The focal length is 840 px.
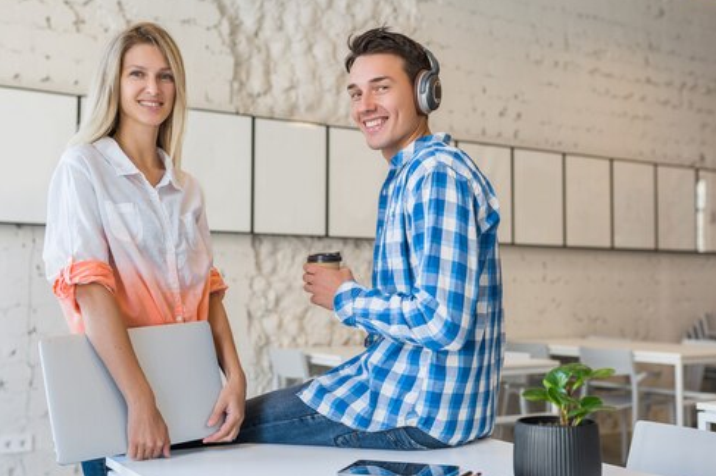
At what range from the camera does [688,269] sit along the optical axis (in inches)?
275

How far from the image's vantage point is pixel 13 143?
166 inches

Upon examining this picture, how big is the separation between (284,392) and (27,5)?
3395 millimetres

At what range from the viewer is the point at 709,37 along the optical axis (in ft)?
23.9

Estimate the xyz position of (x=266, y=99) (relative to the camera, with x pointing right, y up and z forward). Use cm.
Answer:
(-54, 83, 504)

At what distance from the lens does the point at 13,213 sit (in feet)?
13.8

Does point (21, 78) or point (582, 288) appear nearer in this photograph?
point (21, 78)

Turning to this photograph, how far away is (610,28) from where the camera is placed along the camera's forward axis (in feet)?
21.8

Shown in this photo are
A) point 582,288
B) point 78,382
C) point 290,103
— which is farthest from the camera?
point 582,288

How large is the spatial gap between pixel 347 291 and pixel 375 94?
0.41 meters

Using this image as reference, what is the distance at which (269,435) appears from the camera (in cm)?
168

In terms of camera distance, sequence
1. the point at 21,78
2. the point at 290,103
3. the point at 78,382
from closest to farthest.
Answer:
the point at 78,382
the point at 21,78
the point at 290,103

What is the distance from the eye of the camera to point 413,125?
1.69 metres

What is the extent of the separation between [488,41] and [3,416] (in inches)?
156

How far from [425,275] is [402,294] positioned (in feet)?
0.30

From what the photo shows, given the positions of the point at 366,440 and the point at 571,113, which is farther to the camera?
the point at 571,113

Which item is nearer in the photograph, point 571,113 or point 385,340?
point 385,340

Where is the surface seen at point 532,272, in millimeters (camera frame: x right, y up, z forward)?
(1265, -250, 6067)

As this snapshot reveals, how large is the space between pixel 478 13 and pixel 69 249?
15.8ft

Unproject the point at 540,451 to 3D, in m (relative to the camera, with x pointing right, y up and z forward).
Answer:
(0.26, -0.31, 1.21)

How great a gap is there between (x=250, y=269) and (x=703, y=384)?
4.13m

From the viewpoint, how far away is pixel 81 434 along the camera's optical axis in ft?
4.85

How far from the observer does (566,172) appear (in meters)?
6.24
